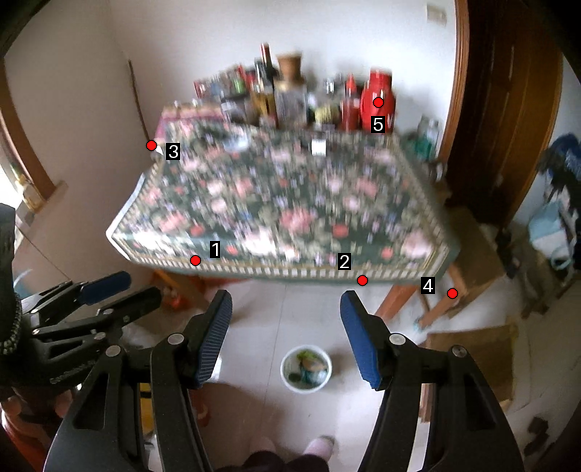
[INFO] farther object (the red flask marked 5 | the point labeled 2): red flask marked 5
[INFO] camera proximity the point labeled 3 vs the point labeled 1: point labeled 1
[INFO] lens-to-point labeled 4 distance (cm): 57.5
